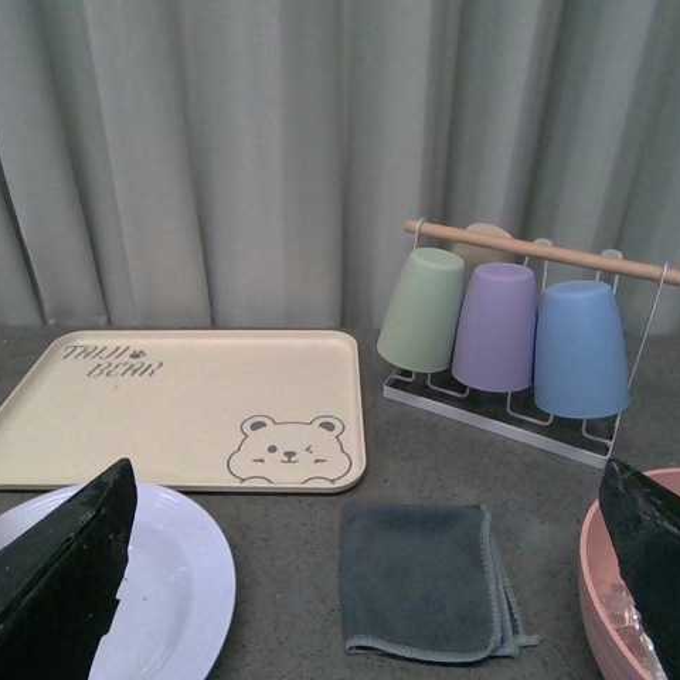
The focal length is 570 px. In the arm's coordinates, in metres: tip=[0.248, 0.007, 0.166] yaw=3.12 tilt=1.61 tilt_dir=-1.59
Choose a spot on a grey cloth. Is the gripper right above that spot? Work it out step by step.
Grey cloth: at (428, 595)
Spot straight below the gripper: below the picture
Gap right in the picture ≈ 0.066 m
Gap up in the picture ≈ 0.191 m
Picture right, in the arm's axes = (cos(yaw), sin(yaw)) = (cos(3.12), sin(3.12)) = (-1.000, 0.022)
Picture up, in the arm's axes = (-sin(yaw), cos(yaw)) = (-0.022, -1.000)
Move = gap right × picture right + gap up × picture up = 0.066 × (-1.000, 0.022) + 0.191 × (-0.022, -1.000) = (-0.070, -0.190) m
Goal = tip + move = (0.248, 0.007) + (-0.070, -0.190) = (0.178, -0.183) m
Length of the move = √((-0.070)² + (-0.190)²) = 0.202 m
Lined up (within 0.02 m)? 0.202 ≥ 0.02, so no
